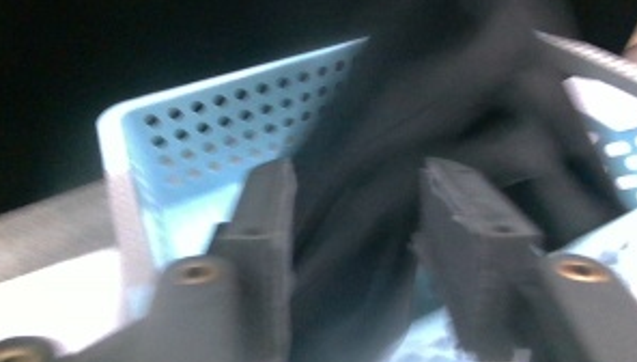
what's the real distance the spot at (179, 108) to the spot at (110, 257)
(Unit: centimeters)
10.7 centimeters
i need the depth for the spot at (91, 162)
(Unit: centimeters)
108.7 centimeters
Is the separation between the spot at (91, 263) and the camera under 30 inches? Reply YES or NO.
YES
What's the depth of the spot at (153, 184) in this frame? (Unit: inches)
12.4 inches
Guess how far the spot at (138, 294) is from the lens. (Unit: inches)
6.9 inches
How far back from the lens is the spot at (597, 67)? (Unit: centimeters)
27.8 centimeters
